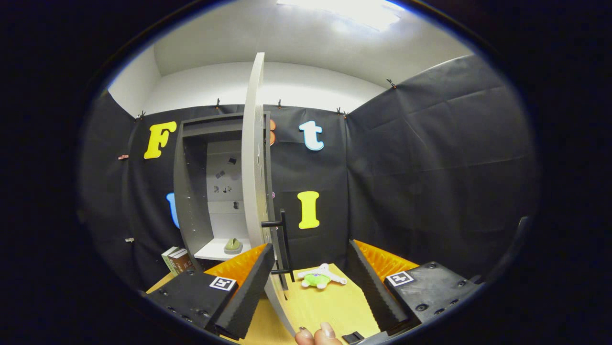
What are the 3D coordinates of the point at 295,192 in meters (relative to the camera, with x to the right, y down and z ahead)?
(-0.102, 0.111, 1.075)

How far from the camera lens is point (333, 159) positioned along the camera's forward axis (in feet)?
3.90

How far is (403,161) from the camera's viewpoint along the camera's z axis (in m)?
0.75

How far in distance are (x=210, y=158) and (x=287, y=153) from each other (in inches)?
20.73

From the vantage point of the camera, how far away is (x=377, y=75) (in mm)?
1468

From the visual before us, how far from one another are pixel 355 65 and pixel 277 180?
1749 millimetres

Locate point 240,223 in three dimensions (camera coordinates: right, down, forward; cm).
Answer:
(-35.8, 26.2, 72.7)

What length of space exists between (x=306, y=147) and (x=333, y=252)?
3.157 feet

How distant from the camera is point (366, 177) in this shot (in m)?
1.04

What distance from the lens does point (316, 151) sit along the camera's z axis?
1.15m

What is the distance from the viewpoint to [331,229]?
1.14 meters

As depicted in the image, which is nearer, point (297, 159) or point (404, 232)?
point (404, 232)

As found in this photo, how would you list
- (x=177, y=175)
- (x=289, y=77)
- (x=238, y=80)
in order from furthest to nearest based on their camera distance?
(x=289, y=77)
(x=238, y=80)
(x=177, y=175)

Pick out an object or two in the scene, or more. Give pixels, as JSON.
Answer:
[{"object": "cabinet door", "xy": [253, 158]}, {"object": "yellow wooden table", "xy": [334, 306]}]

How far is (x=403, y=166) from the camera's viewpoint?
29.47 inches

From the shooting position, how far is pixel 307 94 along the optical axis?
120.7cm

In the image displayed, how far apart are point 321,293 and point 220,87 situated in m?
1.63

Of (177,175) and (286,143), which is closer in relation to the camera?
(177,175)
